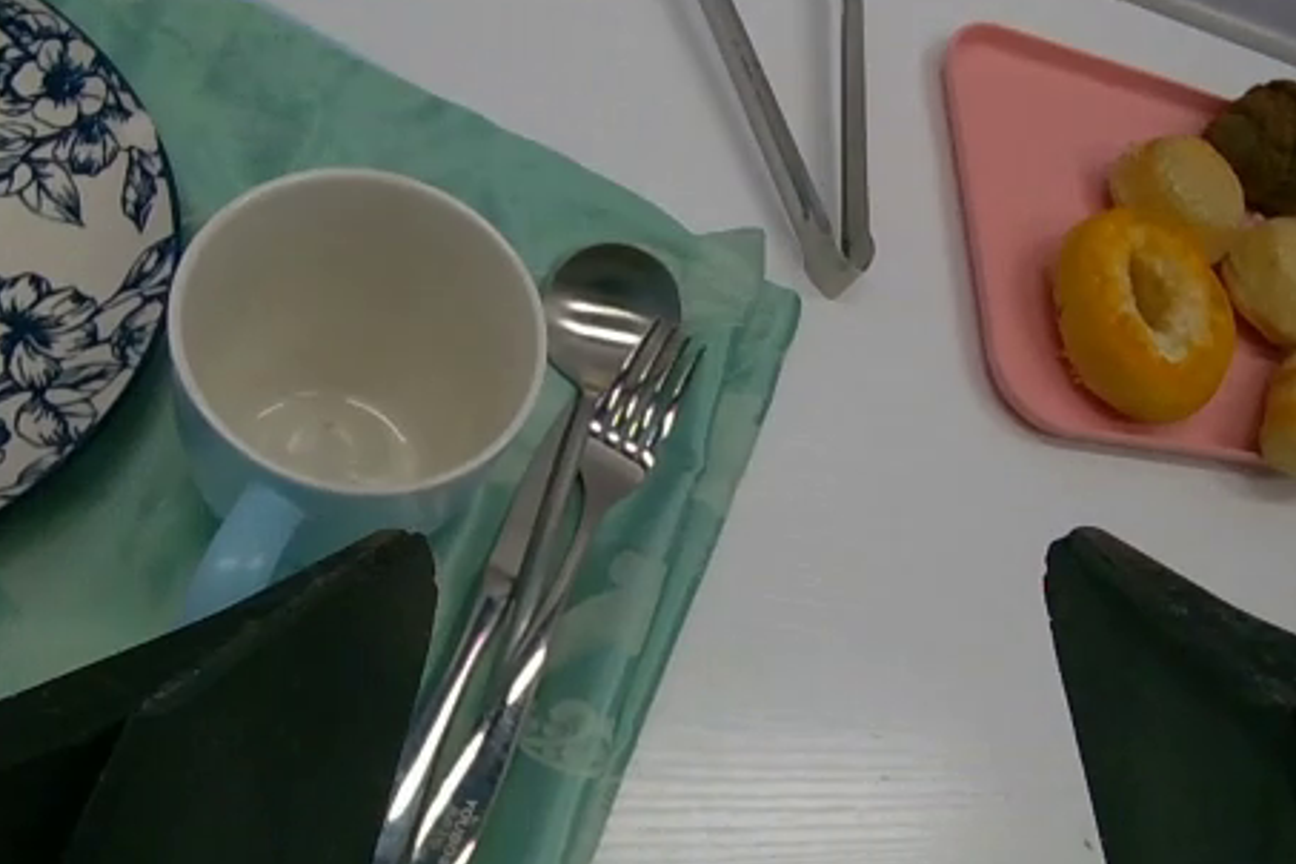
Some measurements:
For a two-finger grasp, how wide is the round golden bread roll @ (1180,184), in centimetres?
About 6cm.
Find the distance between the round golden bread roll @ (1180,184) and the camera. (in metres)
About 0.51m.
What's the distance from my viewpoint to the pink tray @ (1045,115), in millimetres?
About 552mm.
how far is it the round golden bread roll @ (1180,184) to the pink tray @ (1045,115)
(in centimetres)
About 8cm.
